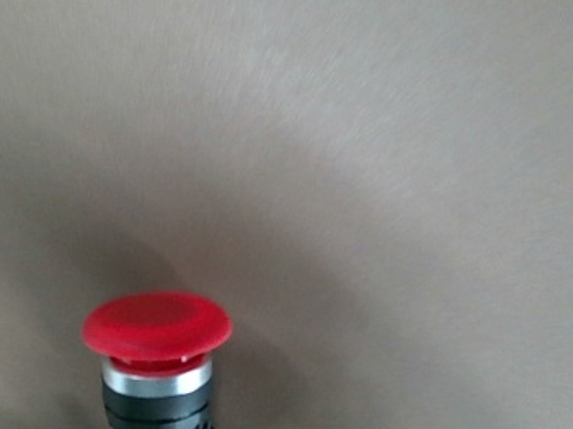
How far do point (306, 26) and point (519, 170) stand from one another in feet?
0.237

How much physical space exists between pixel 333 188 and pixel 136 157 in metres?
0.057

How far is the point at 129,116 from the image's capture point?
6.96 inches

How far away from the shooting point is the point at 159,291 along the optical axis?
0.602 feet

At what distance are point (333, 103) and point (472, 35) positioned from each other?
0.042m

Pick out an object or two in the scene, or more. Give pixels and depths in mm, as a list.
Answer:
- button (155, 426): 154 mm

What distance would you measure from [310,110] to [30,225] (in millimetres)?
88

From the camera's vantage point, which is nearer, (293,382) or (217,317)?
(217,317)

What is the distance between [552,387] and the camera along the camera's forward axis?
193 mm

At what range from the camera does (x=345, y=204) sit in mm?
183

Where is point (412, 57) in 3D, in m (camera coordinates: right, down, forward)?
(0.034, -0.043, 0.179)

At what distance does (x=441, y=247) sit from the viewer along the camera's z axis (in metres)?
0.186

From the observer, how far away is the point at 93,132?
0.580 ft

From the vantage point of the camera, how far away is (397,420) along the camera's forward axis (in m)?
0.192

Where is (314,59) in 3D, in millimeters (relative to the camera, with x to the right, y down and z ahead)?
(7, -43, 178)

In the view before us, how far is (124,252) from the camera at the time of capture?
0.596 ft

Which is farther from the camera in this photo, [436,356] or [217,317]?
[436,356]
